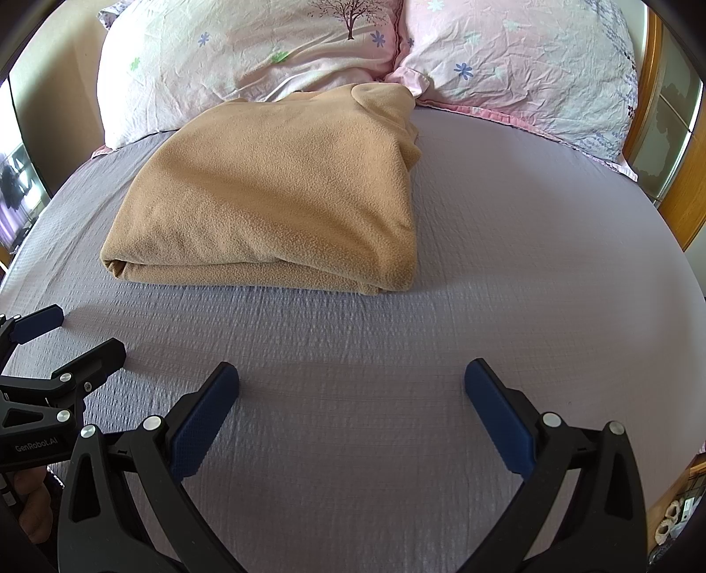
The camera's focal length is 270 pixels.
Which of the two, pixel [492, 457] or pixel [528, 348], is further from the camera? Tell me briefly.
Looks like pixel [528, 348].

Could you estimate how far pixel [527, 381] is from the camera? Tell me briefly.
The camera is 10.4cm from pixel [527, 381].

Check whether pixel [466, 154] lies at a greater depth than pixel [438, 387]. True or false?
true

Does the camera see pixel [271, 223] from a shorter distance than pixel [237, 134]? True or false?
true

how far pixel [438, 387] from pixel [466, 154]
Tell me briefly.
My estimate is 21.3cm.

